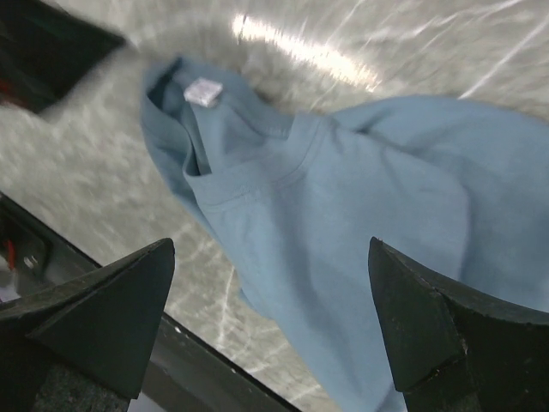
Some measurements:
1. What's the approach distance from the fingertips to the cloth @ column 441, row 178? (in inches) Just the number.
3.3
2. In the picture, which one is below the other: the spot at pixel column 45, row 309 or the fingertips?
the spot at pixel column 45, row 309
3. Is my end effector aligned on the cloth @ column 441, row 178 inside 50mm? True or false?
false
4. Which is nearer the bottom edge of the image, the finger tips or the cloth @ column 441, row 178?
the finger tips
